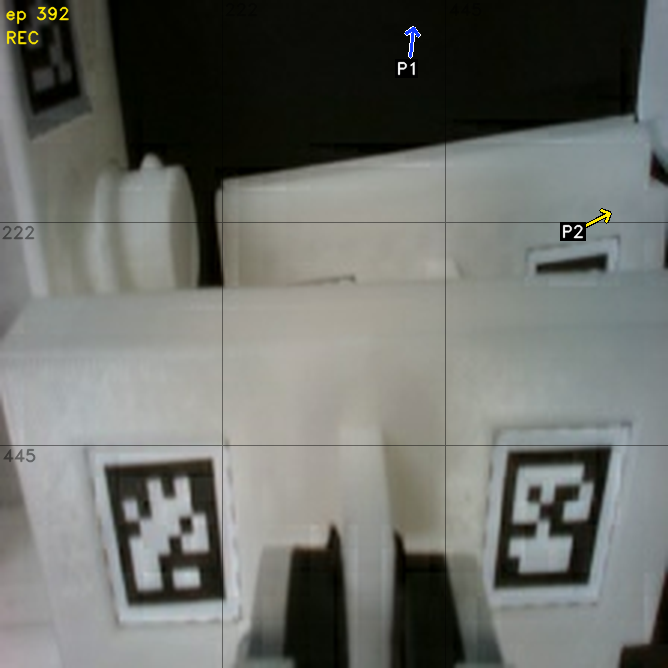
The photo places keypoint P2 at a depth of 5 inches.
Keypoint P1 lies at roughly 5 inches from the camera.
